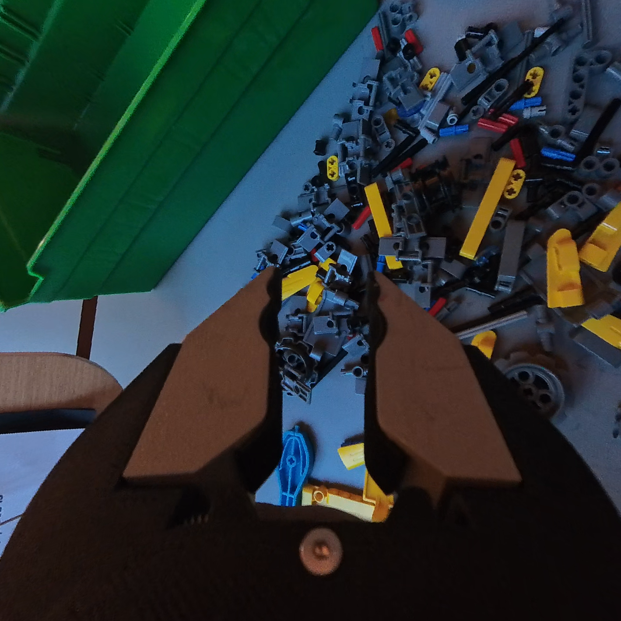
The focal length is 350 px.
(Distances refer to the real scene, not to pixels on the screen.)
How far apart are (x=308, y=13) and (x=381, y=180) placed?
0.310 ft

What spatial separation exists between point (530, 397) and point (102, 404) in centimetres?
24.8

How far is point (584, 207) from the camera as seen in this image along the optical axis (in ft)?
0.547

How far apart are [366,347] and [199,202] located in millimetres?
155

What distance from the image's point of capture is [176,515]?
2.34 inches

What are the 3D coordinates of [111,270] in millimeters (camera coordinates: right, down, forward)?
(-136, -28, 248)

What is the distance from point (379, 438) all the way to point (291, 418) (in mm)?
186

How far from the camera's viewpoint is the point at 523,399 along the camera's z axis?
0.076 m

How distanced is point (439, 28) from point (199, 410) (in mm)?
247

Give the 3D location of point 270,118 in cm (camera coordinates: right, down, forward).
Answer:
(-2.6, -12.6, 23.1)

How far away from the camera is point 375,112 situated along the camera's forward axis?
0.714ft

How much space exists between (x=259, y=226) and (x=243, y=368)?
0.617 ft

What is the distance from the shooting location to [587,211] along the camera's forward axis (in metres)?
0.167

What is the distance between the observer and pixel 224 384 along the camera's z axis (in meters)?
0.082

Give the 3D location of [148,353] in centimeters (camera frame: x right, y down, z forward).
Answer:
(-13.8, 3.6, 30.7)

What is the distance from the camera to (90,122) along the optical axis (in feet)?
1.098

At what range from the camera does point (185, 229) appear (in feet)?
0.874

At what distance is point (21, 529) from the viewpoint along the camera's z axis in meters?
0.059
